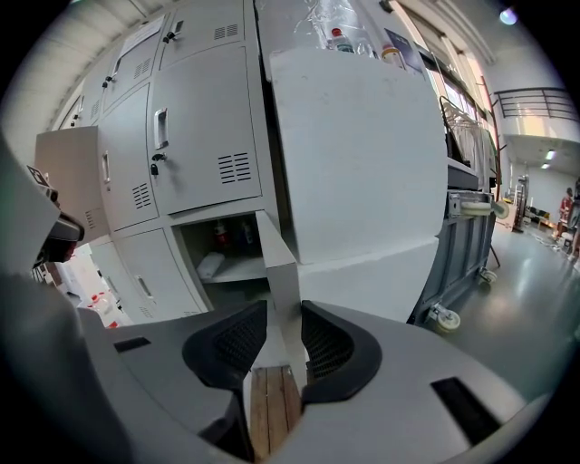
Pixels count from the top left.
Q1. Does point column 188, row 147 sit beyond the 10 centimetres mark from the camera? Reply YES or NO.
A1. YES.

Q2. what depth is point column 200, row 253 at
Give it in cm. Tell me briefly.
A2. Somewhere near 46.9 centimetres.

Q3. Find an open locker door and give the pixel.
A3. column 272, row 262

